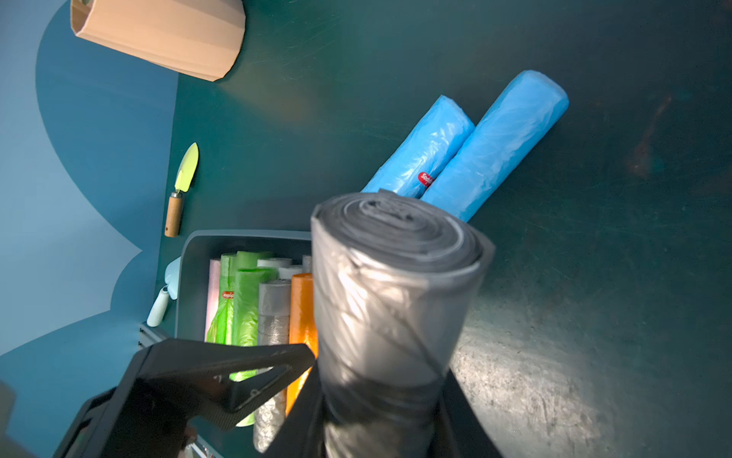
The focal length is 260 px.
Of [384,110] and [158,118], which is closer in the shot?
[384,110]

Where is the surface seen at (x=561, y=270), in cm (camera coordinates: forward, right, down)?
(20.3, 15.6, 3.9)

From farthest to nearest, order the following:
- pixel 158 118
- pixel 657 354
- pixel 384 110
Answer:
pixel 158 118 → pixel 384 110 → pixel 657 354

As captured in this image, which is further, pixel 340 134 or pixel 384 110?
pixel 340 134

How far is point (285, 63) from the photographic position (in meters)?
0.399

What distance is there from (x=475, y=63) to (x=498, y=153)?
105 millimetres

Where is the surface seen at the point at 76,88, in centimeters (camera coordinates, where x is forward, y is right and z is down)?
(49.7, -56.2, -23.5)

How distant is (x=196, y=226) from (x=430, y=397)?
56.4 cm

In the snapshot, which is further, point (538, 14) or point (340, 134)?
point (340, 134)

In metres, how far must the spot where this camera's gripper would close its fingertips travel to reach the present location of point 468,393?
0.191

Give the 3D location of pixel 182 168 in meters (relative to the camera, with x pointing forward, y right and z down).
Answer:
(0.549, -0.391, -0.099)

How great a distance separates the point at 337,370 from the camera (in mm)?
70

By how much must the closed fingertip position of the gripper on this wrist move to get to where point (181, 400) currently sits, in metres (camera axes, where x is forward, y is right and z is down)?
(0.051, -0.109, 0.045)

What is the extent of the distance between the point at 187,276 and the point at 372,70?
0.383 m

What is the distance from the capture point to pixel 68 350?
52.7 centimetres

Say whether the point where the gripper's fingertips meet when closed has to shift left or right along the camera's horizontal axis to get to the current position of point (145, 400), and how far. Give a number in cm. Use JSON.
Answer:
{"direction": "left", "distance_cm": 11.6}

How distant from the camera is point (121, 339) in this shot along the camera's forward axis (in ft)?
1.934

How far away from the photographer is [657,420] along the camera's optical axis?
17.1 cm

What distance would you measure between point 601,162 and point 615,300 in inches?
3.78

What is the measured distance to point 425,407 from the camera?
72 mm

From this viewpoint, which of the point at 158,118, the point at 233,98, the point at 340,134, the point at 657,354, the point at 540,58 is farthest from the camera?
the point at 158,118

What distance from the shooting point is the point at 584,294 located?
195 millimetres

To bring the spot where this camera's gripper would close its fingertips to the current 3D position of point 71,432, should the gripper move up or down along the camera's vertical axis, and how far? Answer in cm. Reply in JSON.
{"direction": "down", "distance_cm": 4.3}

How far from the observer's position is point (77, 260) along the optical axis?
0.524m

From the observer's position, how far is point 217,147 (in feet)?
1.605

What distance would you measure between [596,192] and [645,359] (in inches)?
4.40

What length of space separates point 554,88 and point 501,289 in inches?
5.92
